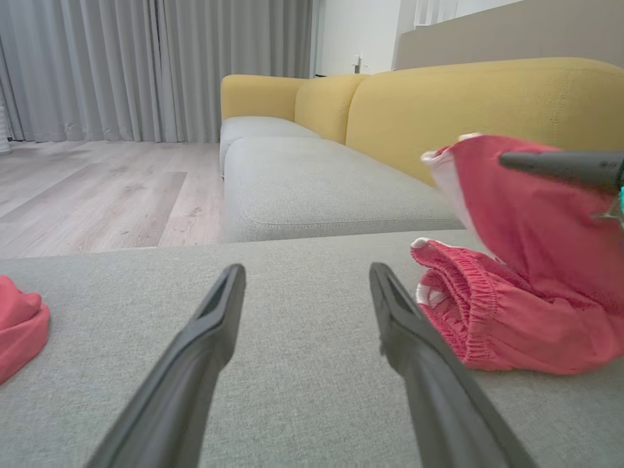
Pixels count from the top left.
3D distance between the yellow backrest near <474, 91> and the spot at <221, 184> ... 153.4 cm
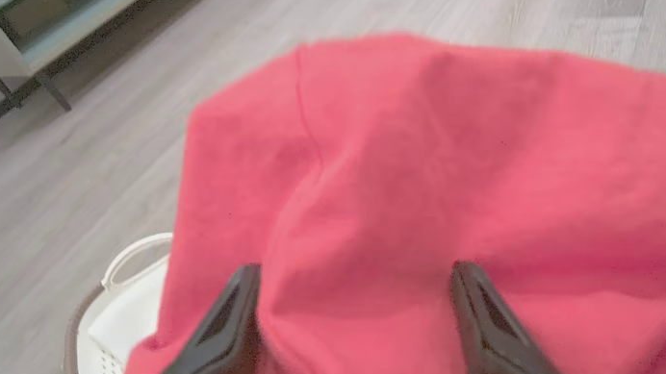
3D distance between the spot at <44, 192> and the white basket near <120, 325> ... 73.4 cm
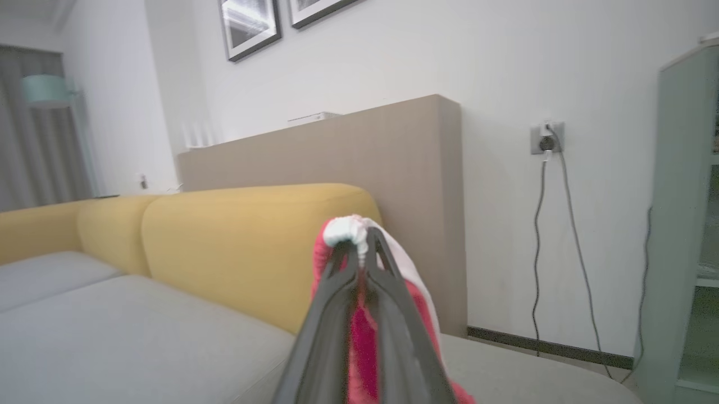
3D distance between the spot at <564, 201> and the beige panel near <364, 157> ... 64.7 cm
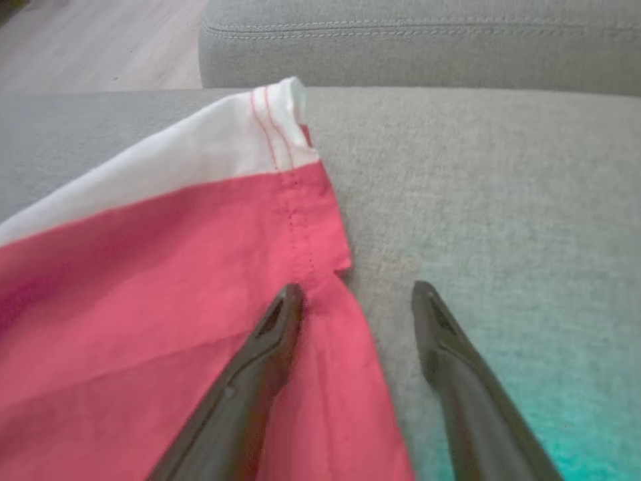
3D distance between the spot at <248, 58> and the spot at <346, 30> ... 10.0 cm
